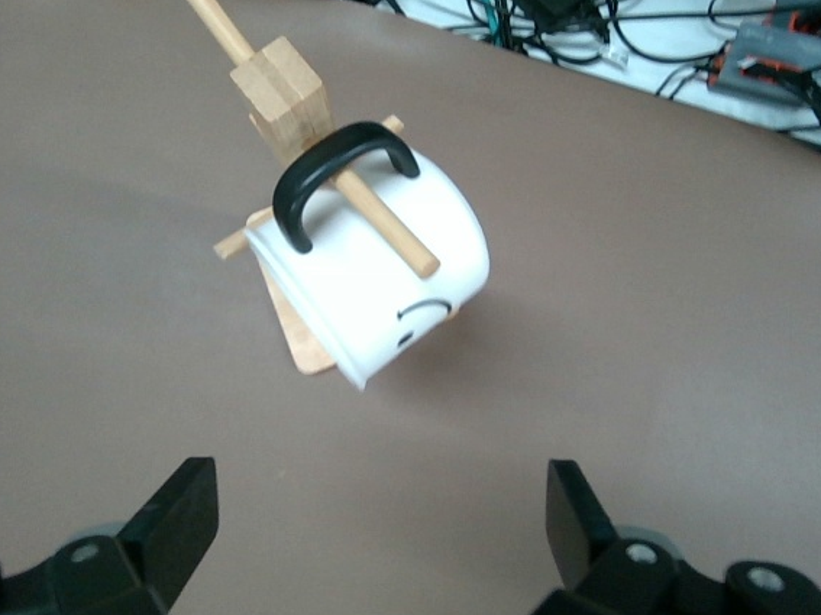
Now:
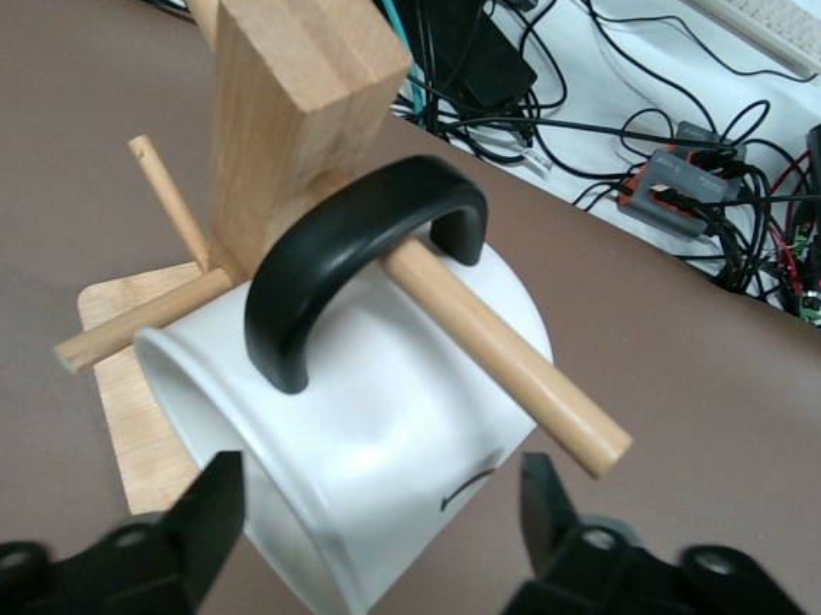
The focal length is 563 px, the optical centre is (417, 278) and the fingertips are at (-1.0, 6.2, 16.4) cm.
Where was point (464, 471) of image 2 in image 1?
[412, 298]
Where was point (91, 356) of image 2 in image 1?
[231, 250]
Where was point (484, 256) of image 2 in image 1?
[422, 170]
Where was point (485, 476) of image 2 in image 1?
[437, 306]
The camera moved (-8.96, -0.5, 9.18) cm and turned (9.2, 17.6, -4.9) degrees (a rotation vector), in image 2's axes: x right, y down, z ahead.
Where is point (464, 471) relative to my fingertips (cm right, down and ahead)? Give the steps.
In image 1: (412, 298)
Lens distortion: small
Corrected for the turn = (412, 298) rotated by (-9.2, -17.6, 4.9) degrees = (225, 386)
Disparity in x = 225 - 464 = -239 px
Pixels from centre = 225 - 417 = -192 px
Depth = (focal length * move right - pixels from centre * move ahead) / disparity = (563 * (-8.96) - (-192) * 9.18) / (-239) = (-5044.48 - (-1762.56)) / (-239) = -3281.92 / (-239) = 13.7 cm
Right of the camera = (x - centre x) * depth / focal length = (464 - 417) * 13.7 / 563 = 1.1 cm
Down from the camera = (y - centre y) * depth / focal length = (471 - 278) * 13.7 / 563 = 4.7 cm
From the fingertips = (right, down, depth) - fingertips = (1.1, 4.7, 13.7) - (-1.0, 6.2, 16.4) = (2.1, -1.5, -2.7) cm
Between the fingers? maybe
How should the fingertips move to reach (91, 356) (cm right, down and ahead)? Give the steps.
In image 1: (231, 250)
Lens distortion: small
Corrected for the turn = (231, 250) rotated by (-9.2, -17.6, 4.9) degrees = (8, 317)
Disparity in x = 8 - 91 = -83 px
Pixels from centre = 8 - 417 = -409 px
Depth = (focal length * move right - pixels from centre * move ahead) / disparity = (563 * (-8.96) - (-409) * 9.18) / (-83) = (-5044.48 - (-3754.62)) / (-83) = -1289.86 / (-83) = 15.5 cm
Right of the camera = (x - centre x) * depth / focal length = (91 - 417) * 15.5 / 563 = -9.0 cm
Down from the camera = (y - centre y) * depth / focal length = (356 - 278) * 15.5 / 563 = 2.1 cm
From the fingertips = (right, down, depth) - fingertips = (-9.0, 2.1, 15.5) - (-1.0, 6.2, 16.4) = (-8.0, -4.1, -0.9) cm
Between the fingers? no
